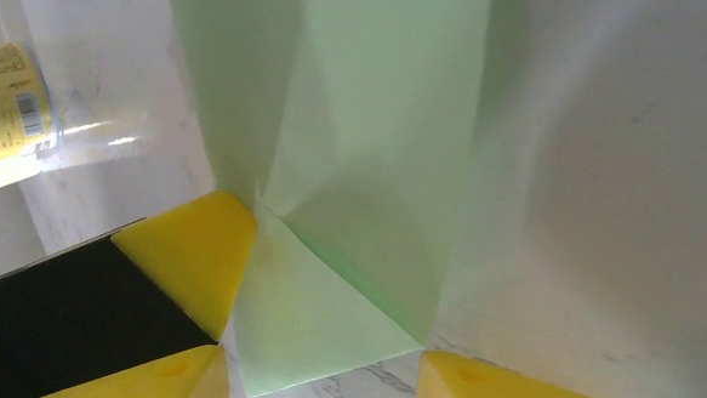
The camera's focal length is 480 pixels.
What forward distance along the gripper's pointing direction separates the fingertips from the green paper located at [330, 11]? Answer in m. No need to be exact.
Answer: 0.03m
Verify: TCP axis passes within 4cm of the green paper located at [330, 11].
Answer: no
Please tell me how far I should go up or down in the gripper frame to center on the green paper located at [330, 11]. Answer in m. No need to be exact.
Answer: up 0.06m
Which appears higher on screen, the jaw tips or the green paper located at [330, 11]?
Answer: the green paper located at [330, 11]
